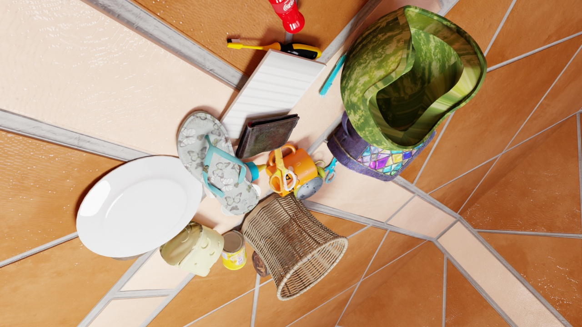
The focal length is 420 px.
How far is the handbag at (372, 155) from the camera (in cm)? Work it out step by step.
Edges: (327, 145), (435, 132)
Real size parallel to the image plane ≈ 26.2 cm
Size in pixels = sqrt((435 - 327)^2 + (145 - 132)^2) = 109 px
Distance from the camera = focal length * real size / size in pixels = 420 * 26.2 / 109 = 101.0 cm
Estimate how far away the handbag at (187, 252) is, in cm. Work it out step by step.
Edges: (162, 244), (212, 265)
Real size parallel to the image plane ≈ 12.6 cm
Size in pixels = sqrt((212 - 162)^2 + (265 - 244)^2) = 54 px
Distance from the camera = focal length * real size / size in pixels = 420 * 12.6 / 54 = 98.0 cm
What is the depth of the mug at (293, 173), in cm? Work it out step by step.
Edges: (265, 170), (319, 170)
Real size parallel to the image plane ≈ 12.4 cm
Size in pixels = 319 - 265 = 54 px
Distance from the camera = focal length * real size / size in pixels = 420 * 12.4 / 54 = 96.4 cm
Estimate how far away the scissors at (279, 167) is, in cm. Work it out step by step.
Edges: (280, 147), (283, 196)
Real size parallel to the image plane ≈ 10.7 cm
Size in pixels = sqrt((283 - 280)^2 + (196 - 147)^2) = 49 px
Distance from the camera = focal length * real size / size in pixels = 420 * 10.7 / 49 = 91.7 cm
